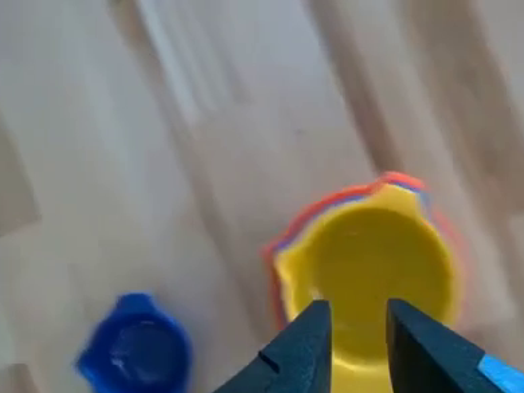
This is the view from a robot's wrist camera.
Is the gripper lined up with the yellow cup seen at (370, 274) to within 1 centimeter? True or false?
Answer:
False
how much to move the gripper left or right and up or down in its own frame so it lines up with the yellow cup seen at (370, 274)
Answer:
Right 1.1 centimeters; down 2.7 centimeters
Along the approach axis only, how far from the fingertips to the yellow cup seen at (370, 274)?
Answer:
8.5 centimeters
